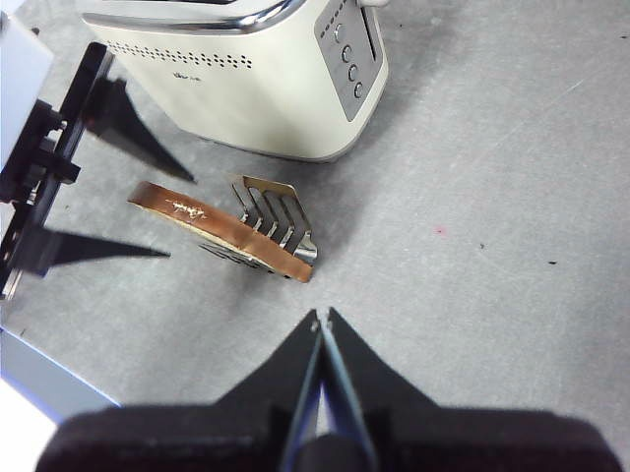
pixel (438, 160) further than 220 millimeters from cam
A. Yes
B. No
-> A.
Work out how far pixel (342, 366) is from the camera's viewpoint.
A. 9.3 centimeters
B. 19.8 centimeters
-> A.
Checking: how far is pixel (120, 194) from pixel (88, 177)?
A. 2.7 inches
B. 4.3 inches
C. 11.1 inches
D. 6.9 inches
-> A.
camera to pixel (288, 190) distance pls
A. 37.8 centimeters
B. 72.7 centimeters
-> A.
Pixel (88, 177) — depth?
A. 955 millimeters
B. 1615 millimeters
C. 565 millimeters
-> C.
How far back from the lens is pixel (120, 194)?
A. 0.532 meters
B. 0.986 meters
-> A.
